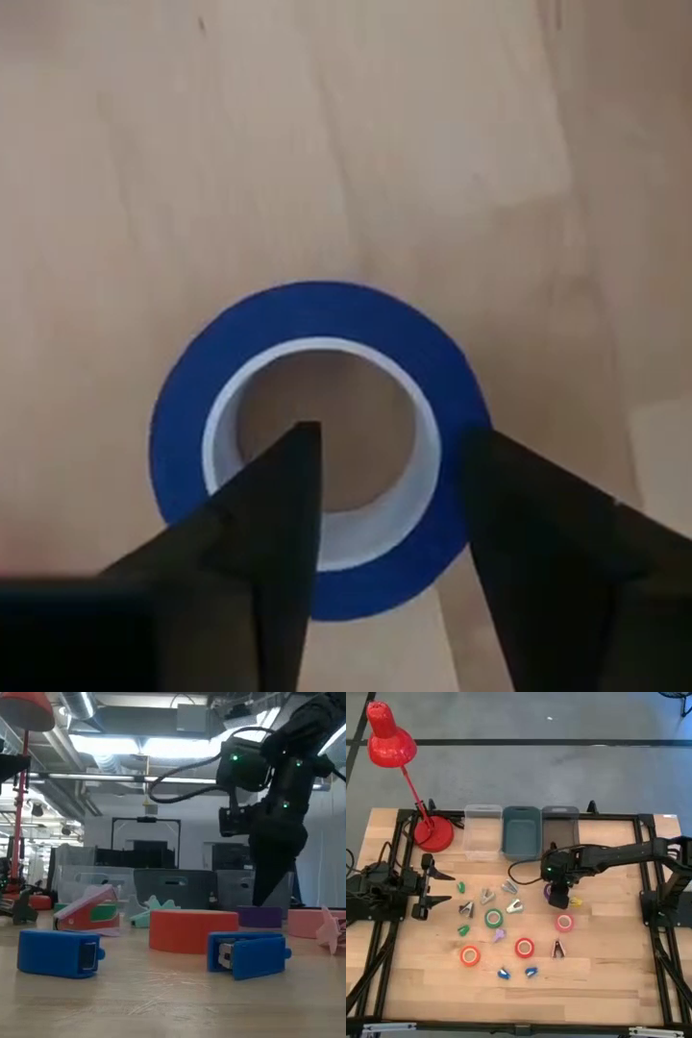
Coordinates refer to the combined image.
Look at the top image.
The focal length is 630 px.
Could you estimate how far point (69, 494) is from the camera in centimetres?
13.4

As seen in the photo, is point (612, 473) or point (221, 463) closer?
point (221, 463)

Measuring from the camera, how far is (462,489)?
0.106 meters

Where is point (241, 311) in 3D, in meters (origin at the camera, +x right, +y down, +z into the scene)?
(-0.017, -0.006, 0.104)

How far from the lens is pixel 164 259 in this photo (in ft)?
0.424

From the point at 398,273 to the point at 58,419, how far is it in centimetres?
7.8

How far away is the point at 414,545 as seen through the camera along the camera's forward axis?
10.5cm

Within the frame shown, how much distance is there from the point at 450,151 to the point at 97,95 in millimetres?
73

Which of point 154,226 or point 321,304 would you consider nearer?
point 321,304

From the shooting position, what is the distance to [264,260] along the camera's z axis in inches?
5.08

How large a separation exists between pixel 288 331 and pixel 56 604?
0.072m

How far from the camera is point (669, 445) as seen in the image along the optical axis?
13.1cm

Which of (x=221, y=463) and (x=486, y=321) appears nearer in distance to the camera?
(x=221, y=463)

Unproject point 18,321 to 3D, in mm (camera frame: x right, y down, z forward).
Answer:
(-69, -5, 131)

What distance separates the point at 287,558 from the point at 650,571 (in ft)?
0.123

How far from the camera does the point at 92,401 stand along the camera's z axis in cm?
13.2

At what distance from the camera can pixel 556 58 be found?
125 millimetres
